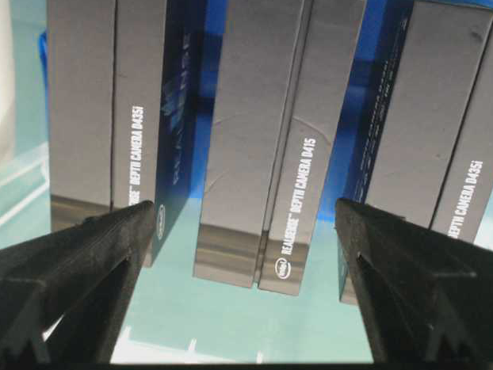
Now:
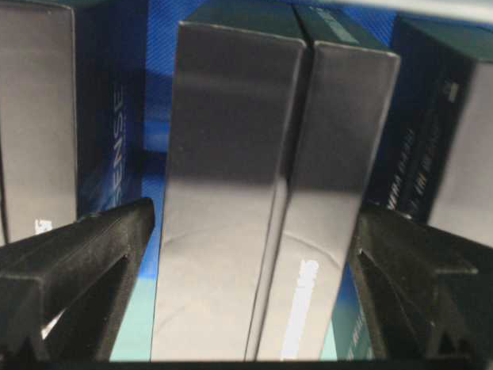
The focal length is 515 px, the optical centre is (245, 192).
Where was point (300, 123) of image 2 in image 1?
[305, 41]
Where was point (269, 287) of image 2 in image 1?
[282, 159]
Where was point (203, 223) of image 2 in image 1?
[240, 110]
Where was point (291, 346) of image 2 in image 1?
[297, 205]
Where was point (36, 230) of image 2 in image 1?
[133, 114]
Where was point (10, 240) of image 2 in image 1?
[115, 120]
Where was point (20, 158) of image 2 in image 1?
[127, 63]
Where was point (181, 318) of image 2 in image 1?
[222, 182]
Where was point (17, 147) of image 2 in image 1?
[126, 56]
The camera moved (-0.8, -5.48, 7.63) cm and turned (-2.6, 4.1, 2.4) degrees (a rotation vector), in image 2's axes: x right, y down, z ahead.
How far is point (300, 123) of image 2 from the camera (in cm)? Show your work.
Same point in image 1: (305, 41)
Lens distortion: small
Without the rotation = (305, 41) rotated by (2.6, -4.1, -2.4) degrees = (262, 15)
Parallax in y = 15 − 123 = -108 px
Pixels from centre = 15 − 192 = -177 px
Depth = (focal length × move down − pixels from centre × move ahead) ÷ parallax = (515 × (-5.48) − (-177) × 7.63) ÷ (-108) = (-2822.2 − (-1350.51)) ÷ (-108) = -1471.69 ÷ (-108) = 13.6 cm
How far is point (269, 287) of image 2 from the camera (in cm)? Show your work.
Same point in image 1: (282, 159)
Lens distortion: small
Without the rotation = (282, 159) rotated by (2.6, -4.1, -2.4) degrees = (243, 135)
Parallax in y = 135 − 287 = -152 px
Pixels from centre = 135 − 192 = -57 px
Depth = (focal length × move down − pixels from centre × move ahead) ÷ parallax = (515 × (-5.48) − (-57) × 7.63) ÷ (-152) = (-2822.2 − (-434.91)) ÷ (-152) = -2387.29 ÷ (-152) = 15.7 cm
